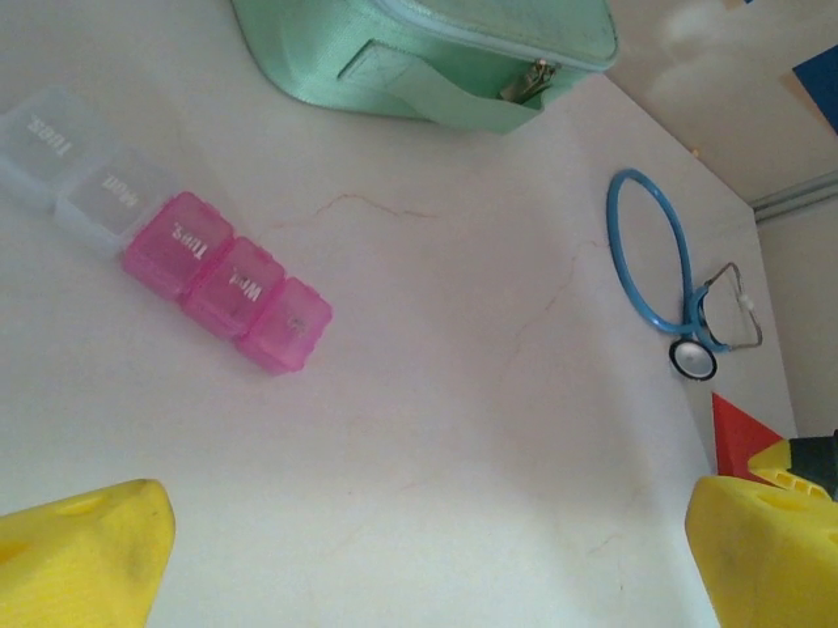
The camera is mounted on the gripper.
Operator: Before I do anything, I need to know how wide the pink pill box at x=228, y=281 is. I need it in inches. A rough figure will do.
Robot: approximately 1 inch
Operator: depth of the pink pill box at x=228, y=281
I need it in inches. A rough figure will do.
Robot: approximately 9 inches
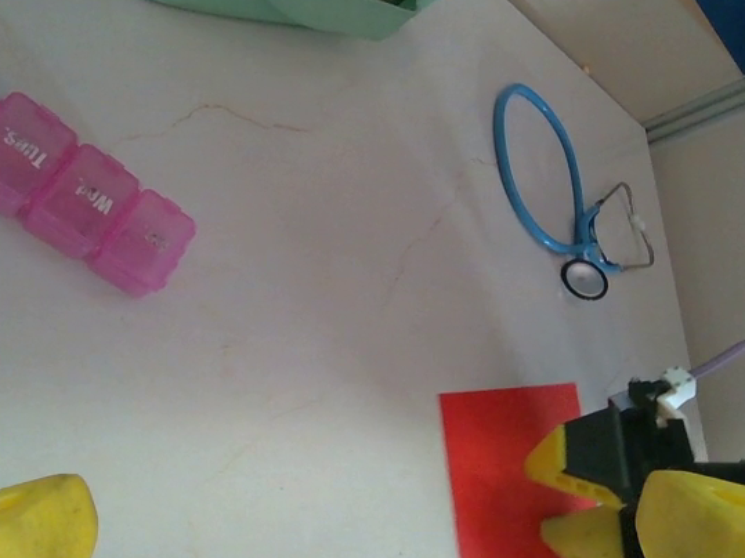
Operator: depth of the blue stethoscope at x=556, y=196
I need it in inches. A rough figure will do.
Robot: approximately 22 inches
